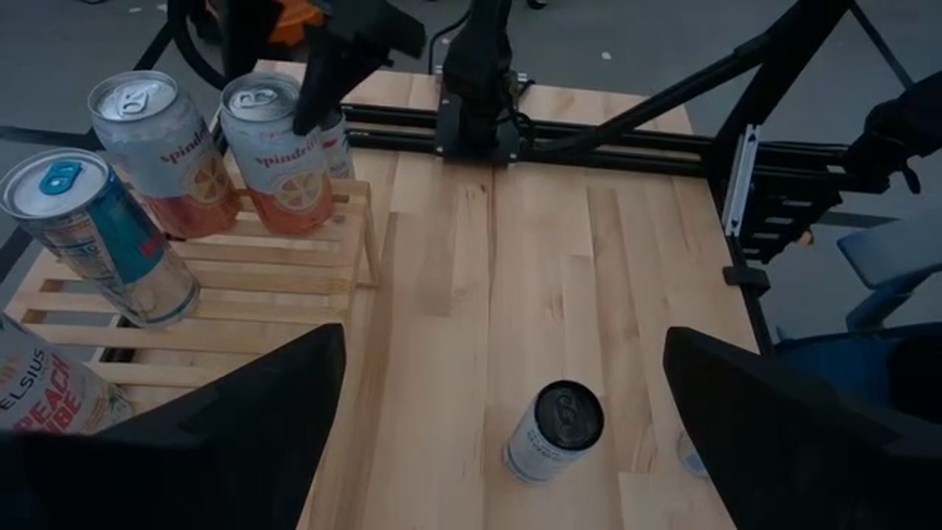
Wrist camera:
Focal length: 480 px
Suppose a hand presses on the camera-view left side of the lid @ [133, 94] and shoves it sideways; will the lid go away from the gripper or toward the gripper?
Toward the gripper.

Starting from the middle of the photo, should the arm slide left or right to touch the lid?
Left.

